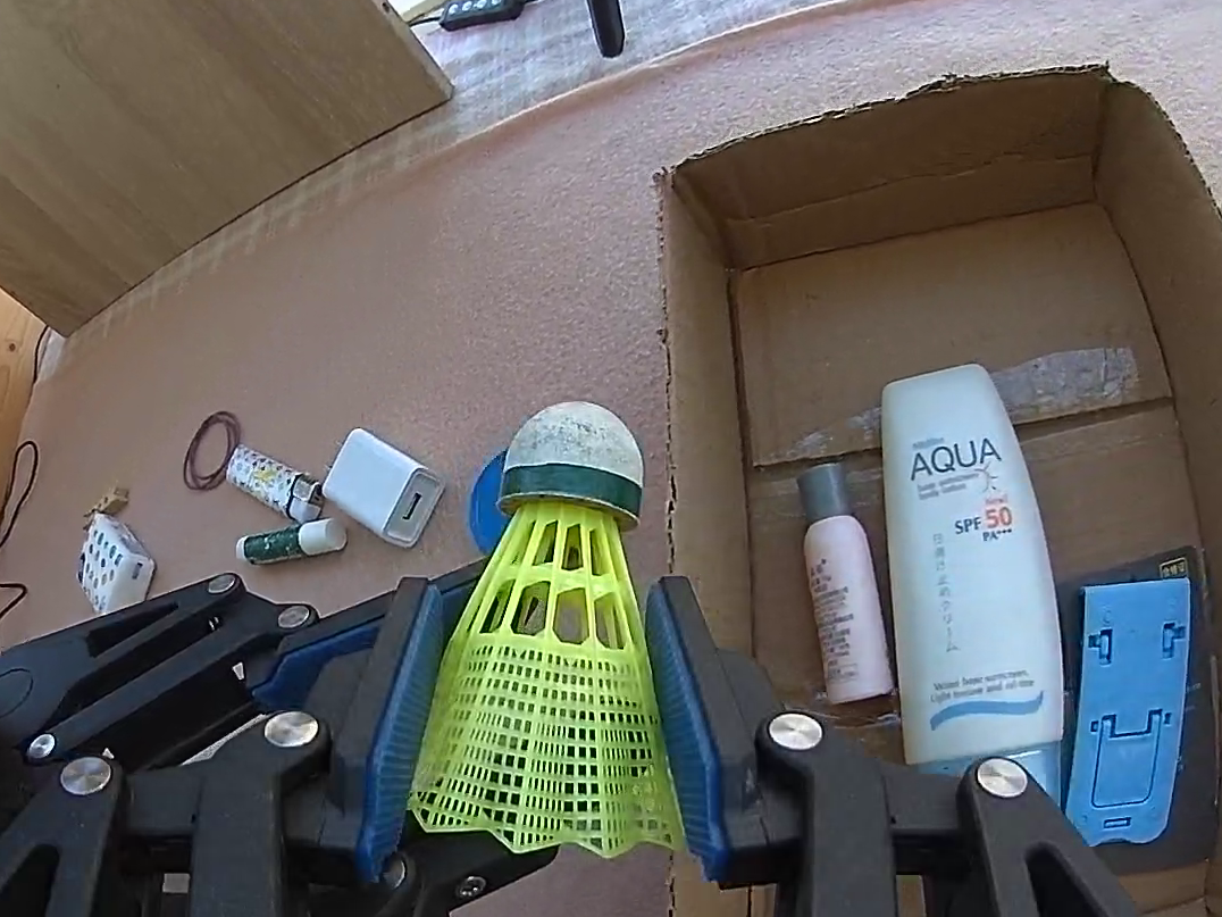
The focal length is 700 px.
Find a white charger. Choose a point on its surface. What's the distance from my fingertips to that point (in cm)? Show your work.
Where the fingertips would meet: at (546, 611), depth ≈ 12.9 cm
White charger: at (376, 482), depth ≈ 29.1 cm
Forward = object depth − fingertip depth = 29.1 − 12.9 = 16.2 cm
Right of the fingertips ≈ -7.0 cm
Down from the fingertips ≈ -0.9 cm
Distance = √(forward² + right² + down²) = √(16.2² + (-7.0)² + (-0.9)²) = 17.7 cm
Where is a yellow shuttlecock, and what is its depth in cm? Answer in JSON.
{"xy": [540, 739], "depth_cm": 9.5}
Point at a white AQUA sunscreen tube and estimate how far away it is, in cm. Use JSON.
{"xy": [976, 615], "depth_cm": 15.0}
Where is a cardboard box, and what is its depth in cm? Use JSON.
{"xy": [1026, 225], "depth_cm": 20.0}
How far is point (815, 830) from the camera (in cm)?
5.9
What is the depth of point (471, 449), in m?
0.299
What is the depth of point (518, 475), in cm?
12.5
